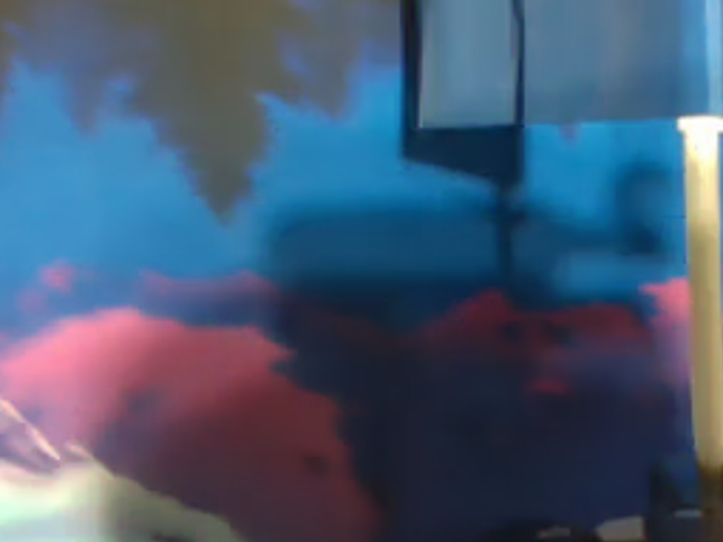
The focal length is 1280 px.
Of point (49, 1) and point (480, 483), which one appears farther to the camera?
point (480, 483)

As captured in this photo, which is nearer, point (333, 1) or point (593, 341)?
point (333, 1)

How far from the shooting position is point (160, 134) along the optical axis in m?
0.48

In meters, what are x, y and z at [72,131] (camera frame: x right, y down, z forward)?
(-0.103, -0.050, 0.474)

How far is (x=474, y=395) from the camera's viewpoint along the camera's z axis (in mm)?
504

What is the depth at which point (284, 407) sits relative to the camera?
1.641 feet

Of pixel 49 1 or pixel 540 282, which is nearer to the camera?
pixel 49 1

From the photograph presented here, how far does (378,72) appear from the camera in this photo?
1.559ft

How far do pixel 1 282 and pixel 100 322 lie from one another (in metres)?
0.04

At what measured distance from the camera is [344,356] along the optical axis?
19.58 inches

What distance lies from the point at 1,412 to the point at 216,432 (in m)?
0.08

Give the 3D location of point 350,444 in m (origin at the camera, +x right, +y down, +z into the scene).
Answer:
(-0.004, 0.067, 0.505)

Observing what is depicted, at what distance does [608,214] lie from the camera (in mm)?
492

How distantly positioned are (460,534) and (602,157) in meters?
0.16

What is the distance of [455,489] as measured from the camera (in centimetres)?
51.2

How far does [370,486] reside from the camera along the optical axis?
50.9 cm

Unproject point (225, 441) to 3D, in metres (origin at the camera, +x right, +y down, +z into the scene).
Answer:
(-0.051, 0.064, 0.502)

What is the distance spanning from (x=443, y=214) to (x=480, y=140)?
0.03 m

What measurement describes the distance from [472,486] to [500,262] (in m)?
0.09

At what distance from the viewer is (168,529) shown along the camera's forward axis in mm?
507

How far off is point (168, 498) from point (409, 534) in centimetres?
9.4
